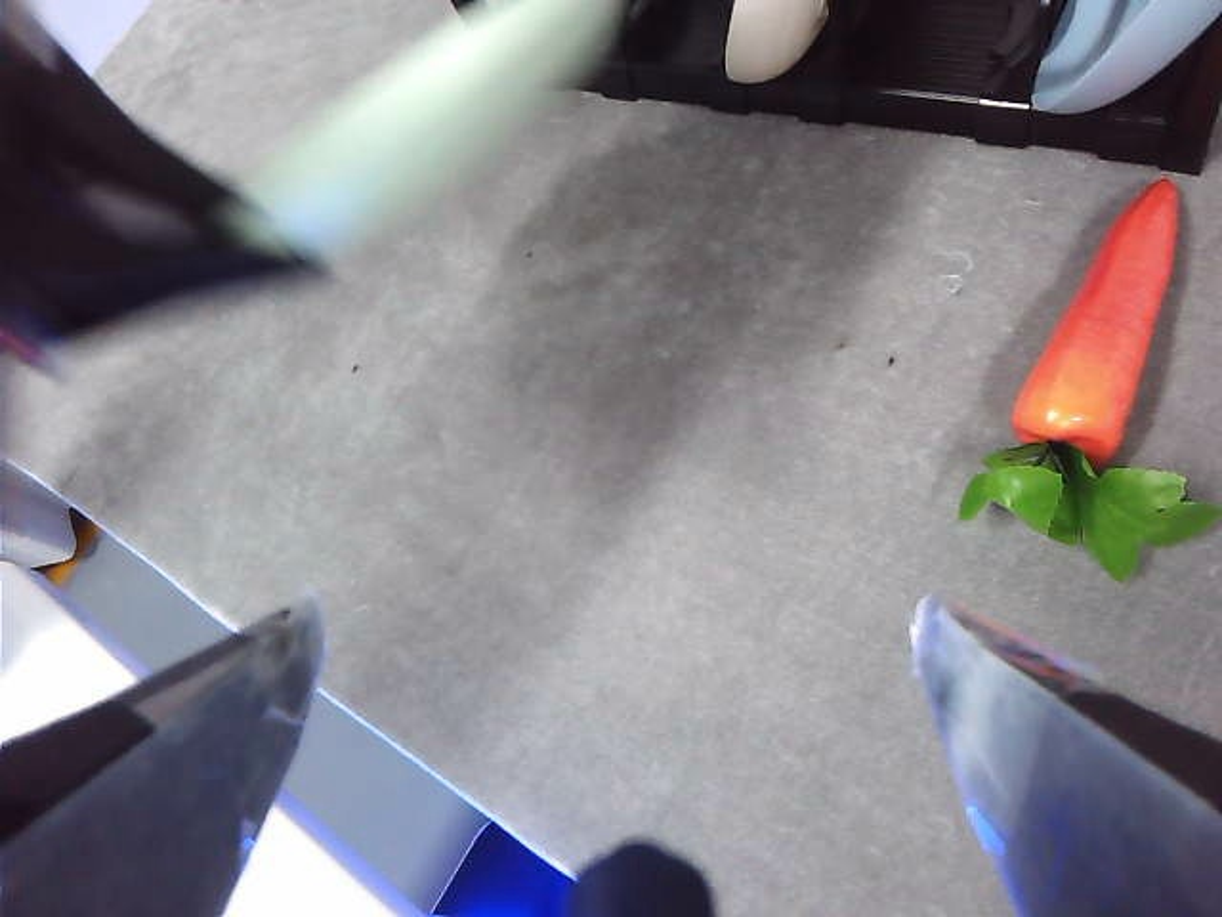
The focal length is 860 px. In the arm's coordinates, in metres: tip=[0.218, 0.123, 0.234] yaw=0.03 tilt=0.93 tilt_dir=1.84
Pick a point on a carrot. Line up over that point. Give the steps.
Carrot: at (1102, 363)
Going straight down, the gripper lands at: (807, 817)
Gap right in the picture ~ 0.130 m
Gap up in the picture ~ 0.149 m
Picture right, in the arm's axes = (cos(yaw), sin(yaw)) = (cos(0.03), sin(0.03)) = (1.000, 0.030)
Picture up, in the arm's axes = (-sin(yaw), cos(yaw)) = (-0.030, 1.000)
Move = gap right * picture right + gap up * picture up = 0.130 * (1.000, 0.030) + 0.149 * (-0.030, 1.000) = (0.126, 0.153) m
Goal = tip + move = (0.218, 0.123) + (0.126, 0.153) = (0.344, 0.276) m
Distance to move = sqrt(0.126**2 + 0.153**2) = 0.198 m
Already lined up (within 0.02 m)? 0.198 >= 0.02, so no
